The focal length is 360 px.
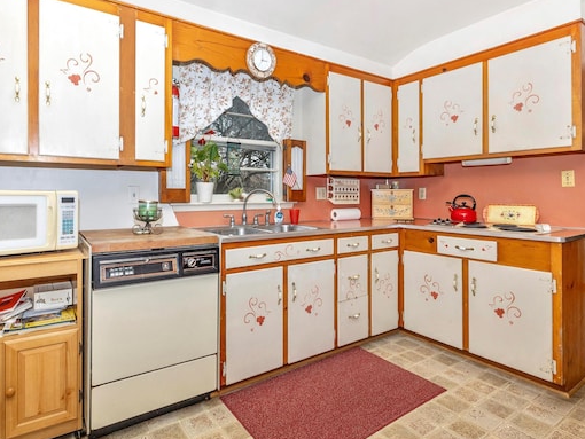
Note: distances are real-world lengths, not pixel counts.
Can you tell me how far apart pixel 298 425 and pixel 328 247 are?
45.2 inches

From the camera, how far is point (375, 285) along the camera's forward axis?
298 cm

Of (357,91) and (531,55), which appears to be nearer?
(531,55)

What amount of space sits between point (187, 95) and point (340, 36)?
1.34 metres

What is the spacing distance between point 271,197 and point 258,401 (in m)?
1.56

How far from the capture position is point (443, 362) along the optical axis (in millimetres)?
2697

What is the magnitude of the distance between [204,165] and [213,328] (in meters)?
1.17

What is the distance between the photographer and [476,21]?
2.84m

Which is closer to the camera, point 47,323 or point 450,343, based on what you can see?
point 47,323

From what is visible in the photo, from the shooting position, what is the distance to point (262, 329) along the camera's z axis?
7.61 feet

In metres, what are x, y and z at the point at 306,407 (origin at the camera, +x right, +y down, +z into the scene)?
(0.07, 1.06, 2.11)

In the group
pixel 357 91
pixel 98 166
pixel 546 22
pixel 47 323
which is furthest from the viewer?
pixel 357 91

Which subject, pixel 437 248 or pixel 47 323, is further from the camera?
pixel 437 248

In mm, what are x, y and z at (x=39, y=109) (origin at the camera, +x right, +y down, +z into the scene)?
(-1277, -556, 1731)

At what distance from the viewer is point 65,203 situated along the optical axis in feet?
5.56

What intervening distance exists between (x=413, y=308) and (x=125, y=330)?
7.28ft

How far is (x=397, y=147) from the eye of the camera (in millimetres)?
3494

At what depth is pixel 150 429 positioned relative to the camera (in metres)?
1.87

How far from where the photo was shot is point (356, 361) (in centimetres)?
267

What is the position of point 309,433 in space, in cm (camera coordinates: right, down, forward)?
(8, 108, 189)

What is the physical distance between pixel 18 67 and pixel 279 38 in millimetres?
1765

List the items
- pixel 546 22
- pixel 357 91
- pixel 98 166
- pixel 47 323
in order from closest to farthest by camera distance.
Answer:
pixel 47 323 < pixel 98 166 < pixel 546 22 < pixel 357 91

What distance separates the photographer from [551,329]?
2.30m
